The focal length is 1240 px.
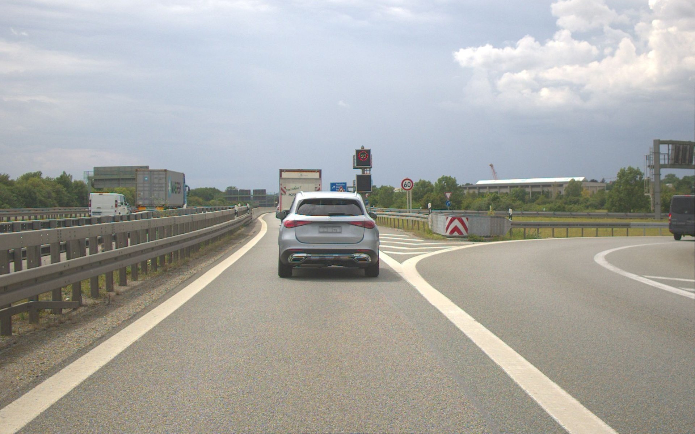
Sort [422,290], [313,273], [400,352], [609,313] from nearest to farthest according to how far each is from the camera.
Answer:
[400,352] < [609,313] < [422,290] < [313,273]

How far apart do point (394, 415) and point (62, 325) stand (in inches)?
296

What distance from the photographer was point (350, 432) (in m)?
7.95

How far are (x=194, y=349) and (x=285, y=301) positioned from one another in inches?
220

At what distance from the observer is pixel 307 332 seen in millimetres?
13993

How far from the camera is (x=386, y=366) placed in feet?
36.2

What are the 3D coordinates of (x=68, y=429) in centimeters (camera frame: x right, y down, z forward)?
(-180, 140, 806)

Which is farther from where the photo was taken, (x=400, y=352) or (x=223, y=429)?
(x=400, y=352)

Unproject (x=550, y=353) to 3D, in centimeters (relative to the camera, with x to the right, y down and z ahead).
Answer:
(197, 135, 1193)

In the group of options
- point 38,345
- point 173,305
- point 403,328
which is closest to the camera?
point 38,345

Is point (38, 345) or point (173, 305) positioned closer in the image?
point (38, 345)

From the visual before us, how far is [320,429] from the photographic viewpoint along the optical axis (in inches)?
322

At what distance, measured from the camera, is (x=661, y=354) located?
11.9 m

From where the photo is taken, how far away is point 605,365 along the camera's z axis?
1124 centimetres

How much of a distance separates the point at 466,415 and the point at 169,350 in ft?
14.3

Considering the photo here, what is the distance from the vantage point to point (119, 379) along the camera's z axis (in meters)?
10.4

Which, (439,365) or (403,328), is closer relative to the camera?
(439,365)

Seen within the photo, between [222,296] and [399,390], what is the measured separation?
9.35 m

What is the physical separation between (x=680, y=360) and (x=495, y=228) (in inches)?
1517

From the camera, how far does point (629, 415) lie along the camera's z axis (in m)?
8.75

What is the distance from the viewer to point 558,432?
8031mm

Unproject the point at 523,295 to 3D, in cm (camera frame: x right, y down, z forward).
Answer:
(272, 126, 1892)

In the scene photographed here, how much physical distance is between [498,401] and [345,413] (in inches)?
48.4
